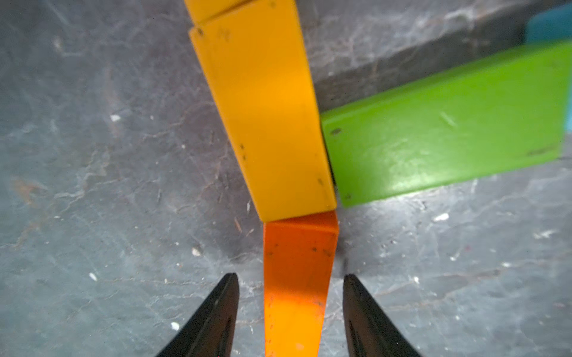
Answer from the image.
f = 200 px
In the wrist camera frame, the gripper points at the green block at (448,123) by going up.
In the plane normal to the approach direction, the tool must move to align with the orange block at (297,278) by 4 millimetres to the right and 15 millimetres up.
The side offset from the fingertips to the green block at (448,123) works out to 44 millimetres to the right.
